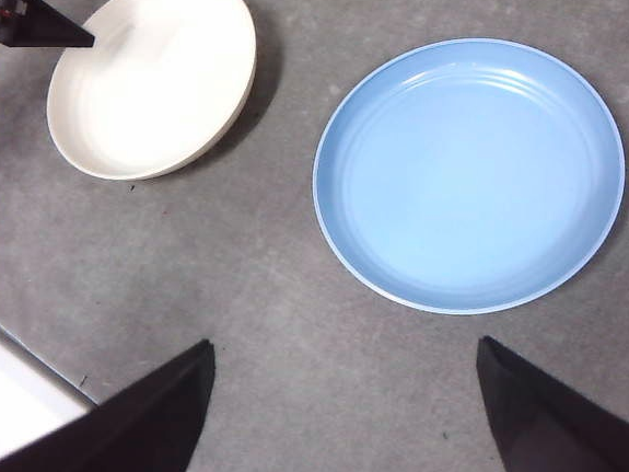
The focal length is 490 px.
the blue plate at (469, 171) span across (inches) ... 8
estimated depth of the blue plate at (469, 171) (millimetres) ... 347
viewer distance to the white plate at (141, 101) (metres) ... 0.44
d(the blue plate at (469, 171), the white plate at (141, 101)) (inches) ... 11
